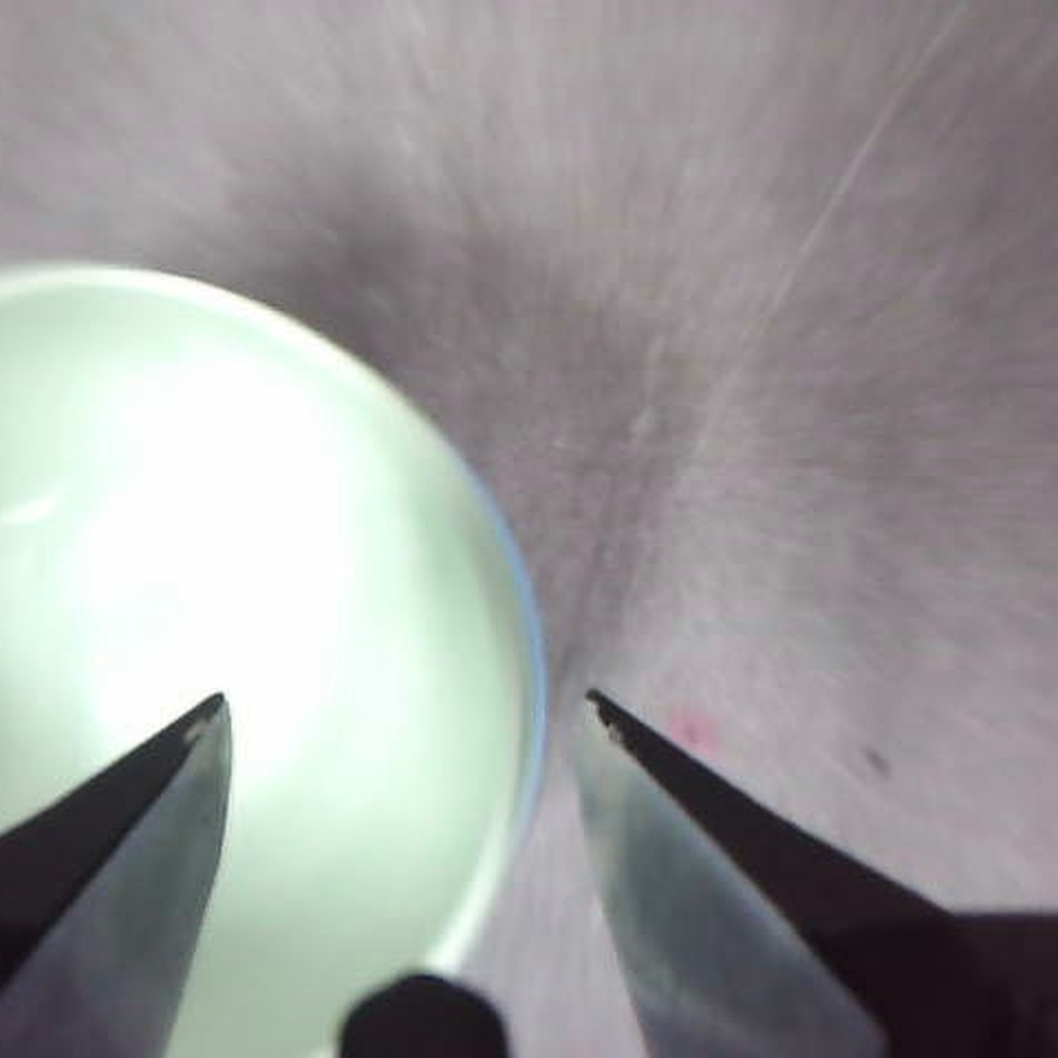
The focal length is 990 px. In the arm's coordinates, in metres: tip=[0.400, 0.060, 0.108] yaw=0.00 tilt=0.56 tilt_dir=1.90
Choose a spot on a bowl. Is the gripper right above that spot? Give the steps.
Bowl: at (65, 501)
Spot straight below the gripper: (459, 709)
Gap right in the image ≈ -0.088 m
Gap up in the image ≈ 0.043 m
Image right, in the arm's axes = (cos(yaw), sin(yaw)) = (cos(0.00), sin(0.00)) = (1.000, 0.000)
Image up, in the arm's axes = (-sin(yaw), cos(yaw)) = (0.000, 1.000)
Move = gap right · image right + gap up · image up = -0.088 · (1.000, 0.000) + 0.043 · (0.000, 1.000) = (-0.088, 0.043) m
New position = tip + move = (0.400, 0.060) + (-0.088, 0.043) = (0.312, 0.103) m
Distance to move = √((-0.088)² + 0.043²) = 0.098 m
Lined up (within 0.02 m)? 0.098 ≥ 0.02, so no
